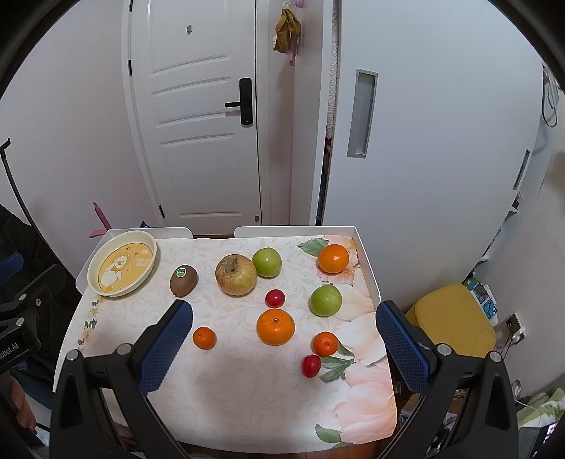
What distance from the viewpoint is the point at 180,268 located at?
369 millimetres

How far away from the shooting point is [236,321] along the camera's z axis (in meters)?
0.33

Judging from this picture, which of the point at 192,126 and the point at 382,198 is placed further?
the point at 192,126

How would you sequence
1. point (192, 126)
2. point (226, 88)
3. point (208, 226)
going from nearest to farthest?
point (226, 88) < point (192, 126) < point (208, 226)

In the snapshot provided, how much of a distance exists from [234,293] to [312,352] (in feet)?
0.52

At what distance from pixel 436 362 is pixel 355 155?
0.45 meters

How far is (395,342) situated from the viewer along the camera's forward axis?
0.262 feet

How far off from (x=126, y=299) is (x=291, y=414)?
36.9cm

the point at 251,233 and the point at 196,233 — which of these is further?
the point at 196,233

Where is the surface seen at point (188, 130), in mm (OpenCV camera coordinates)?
(-550, -643, 1049)

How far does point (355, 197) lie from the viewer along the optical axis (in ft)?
1.65

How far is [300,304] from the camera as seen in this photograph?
1.187 feet

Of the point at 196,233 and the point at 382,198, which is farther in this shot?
the point at 196,233

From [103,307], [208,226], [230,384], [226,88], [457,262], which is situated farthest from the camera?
[208,226]

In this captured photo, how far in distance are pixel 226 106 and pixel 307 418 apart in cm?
123.6

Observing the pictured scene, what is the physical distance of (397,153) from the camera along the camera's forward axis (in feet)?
1.38

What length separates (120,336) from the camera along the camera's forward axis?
0.28m

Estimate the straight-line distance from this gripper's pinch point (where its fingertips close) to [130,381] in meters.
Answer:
0.10

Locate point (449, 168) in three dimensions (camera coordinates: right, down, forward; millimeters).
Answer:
(463, -201, 448)

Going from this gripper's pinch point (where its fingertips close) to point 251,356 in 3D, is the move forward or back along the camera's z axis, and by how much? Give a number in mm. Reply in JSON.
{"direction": "forward", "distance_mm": 161}

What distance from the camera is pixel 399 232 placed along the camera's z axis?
59.6cm

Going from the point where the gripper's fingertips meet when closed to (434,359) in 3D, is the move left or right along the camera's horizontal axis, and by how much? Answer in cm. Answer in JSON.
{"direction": "right", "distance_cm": 5.4}

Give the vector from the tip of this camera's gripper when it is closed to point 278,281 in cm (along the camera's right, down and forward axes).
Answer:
(-1.0, 3.9, 27.2)

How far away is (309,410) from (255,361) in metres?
0.11

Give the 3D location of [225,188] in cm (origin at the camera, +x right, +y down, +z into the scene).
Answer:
(-37.0, -33.7, 133.4)

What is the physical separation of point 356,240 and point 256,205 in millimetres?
1072

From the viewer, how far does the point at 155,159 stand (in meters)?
1.14
